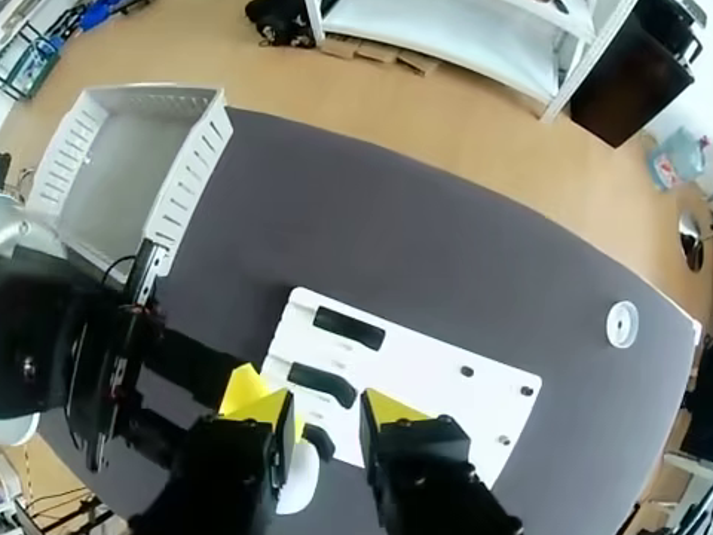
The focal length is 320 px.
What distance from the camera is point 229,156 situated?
35.5cm

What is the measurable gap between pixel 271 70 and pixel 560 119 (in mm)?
1441

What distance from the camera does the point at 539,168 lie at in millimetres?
1147

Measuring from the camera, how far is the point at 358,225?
33.3cm

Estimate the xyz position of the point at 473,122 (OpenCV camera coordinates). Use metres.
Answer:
(0.510, -0.627, 1.192)

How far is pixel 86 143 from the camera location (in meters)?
0.372

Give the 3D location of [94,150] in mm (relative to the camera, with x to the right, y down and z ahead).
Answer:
(-453, -213, 379)

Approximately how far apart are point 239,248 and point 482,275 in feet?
0.874

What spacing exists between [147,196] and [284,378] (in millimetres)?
306

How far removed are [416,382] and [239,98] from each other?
147.1 cm

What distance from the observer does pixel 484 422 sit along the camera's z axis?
288mm

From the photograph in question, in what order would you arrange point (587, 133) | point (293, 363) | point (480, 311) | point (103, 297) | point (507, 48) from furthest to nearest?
point (587, 133) > point (507, 48) > point (480, 311) > point (293, 363) > point (103, 297)

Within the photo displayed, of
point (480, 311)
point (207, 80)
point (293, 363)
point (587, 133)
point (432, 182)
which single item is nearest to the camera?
point (293, 363)

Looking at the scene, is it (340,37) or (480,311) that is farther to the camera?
(340,37)

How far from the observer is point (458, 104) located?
1.209m

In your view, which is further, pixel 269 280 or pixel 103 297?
pixel 269 280

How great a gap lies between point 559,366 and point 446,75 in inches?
54.96

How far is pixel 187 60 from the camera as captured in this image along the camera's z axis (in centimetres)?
133.8

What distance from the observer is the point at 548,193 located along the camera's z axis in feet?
3.701

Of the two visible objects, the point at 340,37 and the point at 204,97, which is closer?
the point at 204,97

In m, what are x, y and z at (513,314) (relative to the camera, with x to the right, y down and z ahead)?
(0.173, 0.050, 0.313)

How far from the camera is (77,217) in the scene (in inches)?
14.20

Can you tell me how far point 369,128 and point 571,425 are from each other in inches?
48.02
